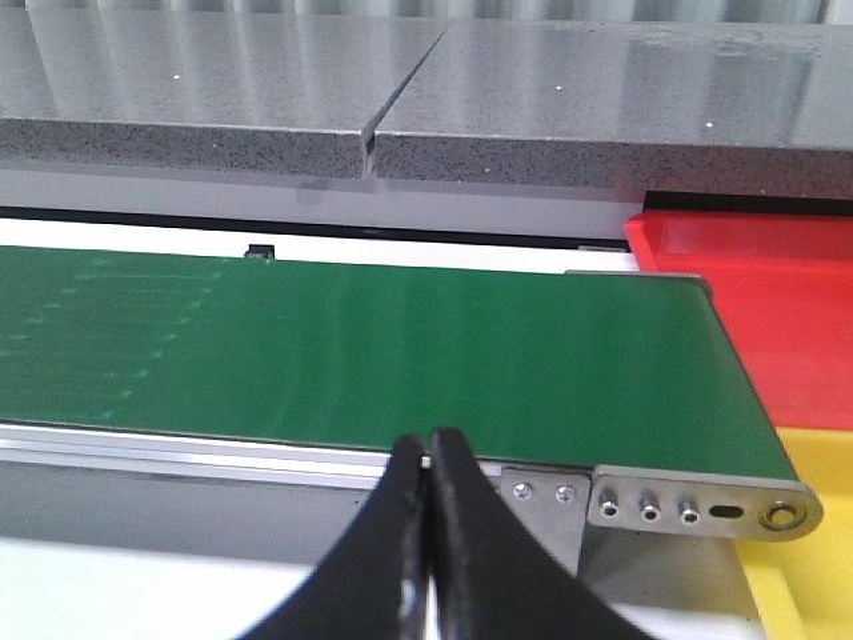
| EE-frame delta to the yellow plastic tray located at x=812, y=575 (centimetres; use signs: + is left and down and forward) | [-16.7, +14.1, +13.3] |
| sideways alignment to the red plastic tray located at x=760, y=295 (centimetres; positive means left) | -24.2 |
| sensor-to-red plastic tray located at x=760, y=295 distance (centimetres) | 48.5 |
